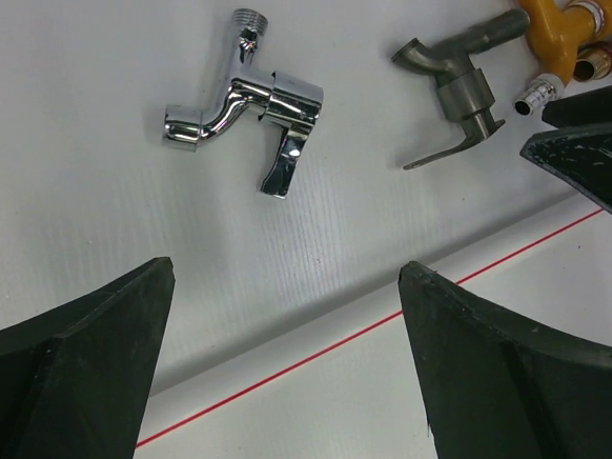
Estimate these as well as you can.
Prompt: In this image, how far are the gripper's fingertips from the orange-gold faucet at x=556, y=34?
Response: 278 mm

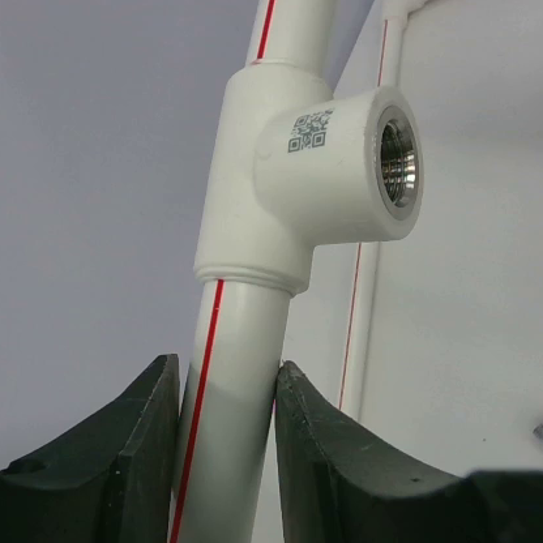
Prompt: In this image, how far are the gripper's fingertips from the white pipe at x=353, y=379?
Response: 408 mm

